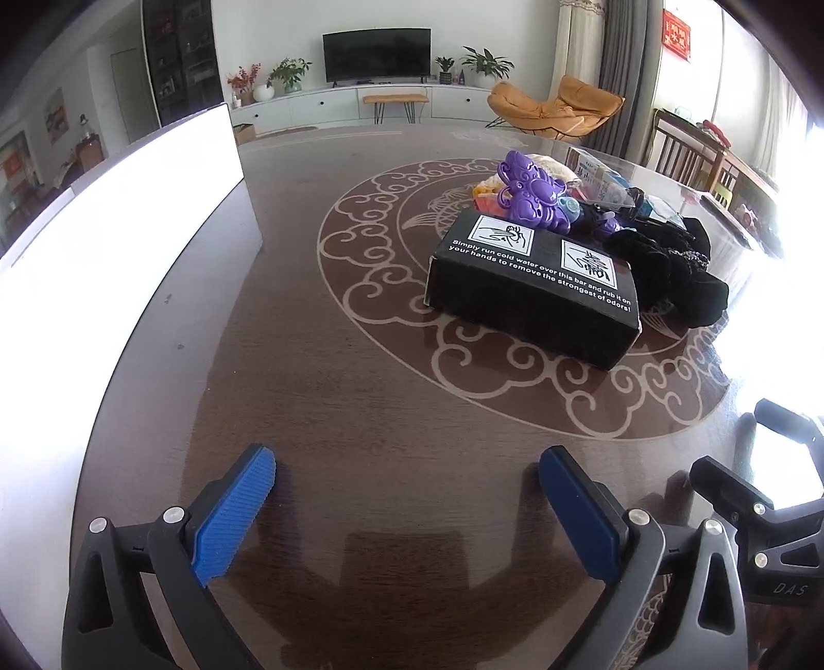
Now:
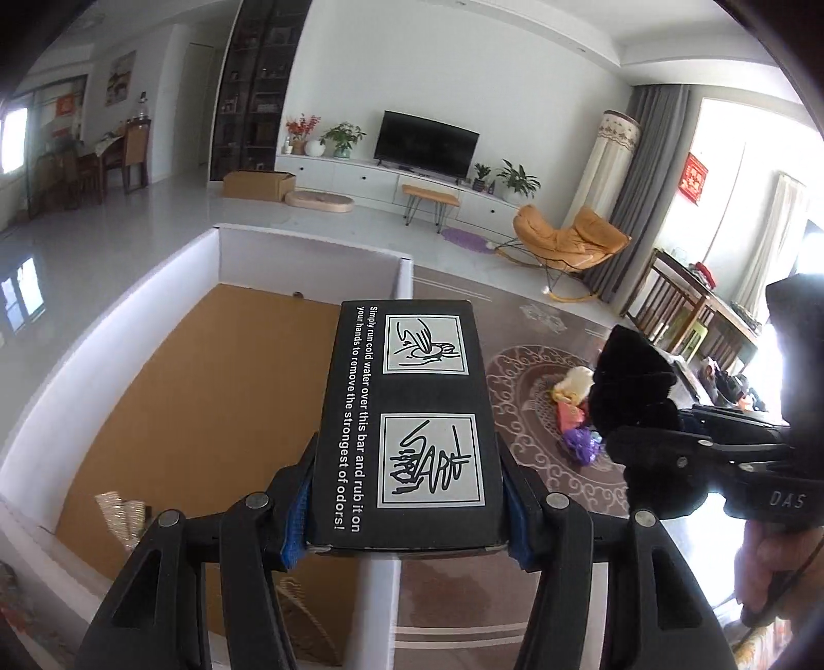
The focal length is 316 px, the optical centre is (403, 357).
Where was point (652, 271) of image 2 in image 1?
[657, 133]
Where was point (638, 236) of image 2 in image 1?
[633, 97]
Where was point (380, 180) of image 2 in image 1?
[339, 99]
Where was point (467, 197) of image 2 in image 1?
[436, 92]
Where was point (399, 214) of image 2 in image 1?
[369, 125]
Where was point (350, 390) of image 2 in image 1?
moved
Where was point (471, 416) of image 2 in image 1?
moved
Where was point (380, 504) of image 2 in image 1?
moved
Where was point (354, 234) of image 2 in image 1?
hidden
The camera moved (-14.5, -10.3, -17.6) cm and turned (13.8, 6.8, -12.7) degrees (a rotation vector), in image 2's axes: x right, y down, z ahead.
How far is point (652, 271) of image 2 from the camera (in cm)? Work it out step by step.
In image 1: (657, 133)
Lens distortion: too large to triangulate
Depth by eye ≈ 186.0 cm
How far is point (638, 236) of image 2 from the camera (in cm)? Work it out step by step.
In image 1: (633, 97)
Lens distortion: too large to triangulate
Depth by eye ≈ 190.4 cm
